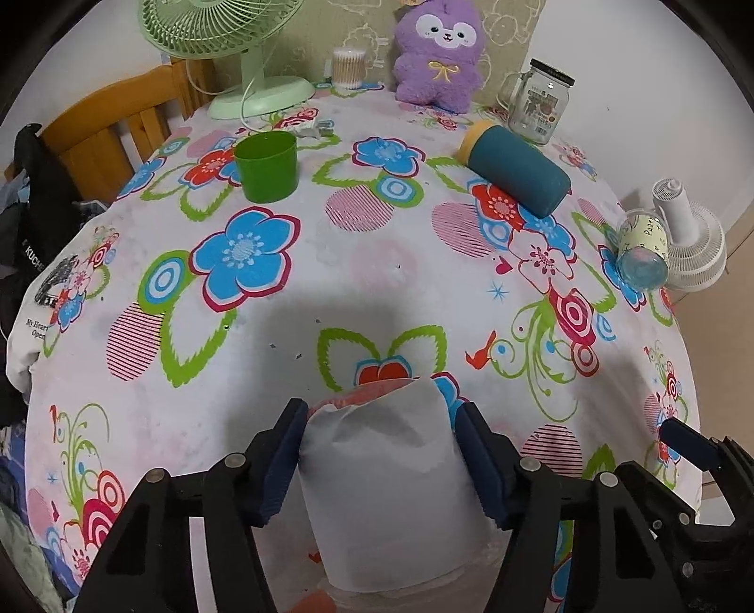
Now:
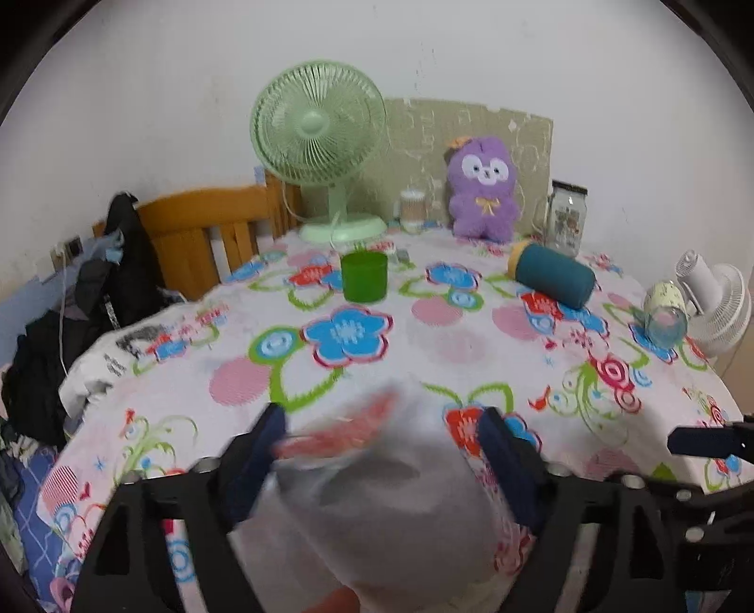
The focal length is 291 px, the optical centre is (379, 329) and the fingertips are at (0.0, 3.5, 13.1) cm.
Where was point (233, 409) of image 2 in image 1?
[131, 385]
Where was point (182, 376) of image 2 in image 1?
[83, 346]
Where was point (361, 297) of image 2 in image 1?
[264, 195]
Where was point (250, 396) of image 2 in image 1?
[144, 364]
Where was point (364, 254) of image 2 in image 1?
[270, 137]
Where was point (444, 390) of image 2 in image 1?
[357, 338]
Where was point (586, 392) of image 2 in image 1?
[538, 343]
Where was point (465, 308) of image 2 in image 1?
[397, 202]
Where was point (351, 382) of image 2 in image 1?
[244, 330]
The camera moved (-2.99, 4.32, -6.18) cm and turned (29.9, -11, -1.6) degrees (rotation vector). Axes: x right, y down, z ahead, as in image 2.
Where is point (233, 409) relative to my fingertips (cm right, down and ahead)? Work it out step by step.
Same point in image 1: (131, 385)
Lens distortion: significant, but it mostly cancels in the depth
Corrected for the turn = (131, 385) rotated by (-29.9, 11, 1.6) degrees = (164, 546)
Parallax in y = 546 − 409 = 137 px
Pixels from centre = 546 − 329 = 217 px
Depth = (focal length × move down − pixels from centre × move ahead) ÷ parallax = (291 × 4.32 − 217 × (-6.18)) ÷ 137 = (1257.12 − (-1341.06)) ÷ 137 = 2598.18 ÷ 137 = 19.0 cm
Right of the camera ≈ -10.9 cm
Down from the camera ≈ 5.9 cm
Offset = (right, down, depth) − fingertips = (-10.9, 5.9, 19.0) − (0.0, 3.5, 13.1) = (-10.9, 2.4, 5.9) cm
Would closing now pinch that exact spot? no
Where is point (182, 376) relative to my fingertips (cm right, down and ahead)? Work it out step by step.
Same point in image 1: (83, 346)
Lens distortion: too large to triangulate
Depth ≈ 21.4 cm
Right of the camera ≈ -17.7 cm
Down from the camera ≈ 4.2 cm
Offset = (right, down, depth) − fingertips = (-17.7, 4.2, 21.4) − (0.0, 3.5, 13.1) = (-17.7, 0.7, 8.3) cm
Would closing now pinch that exact spot? no
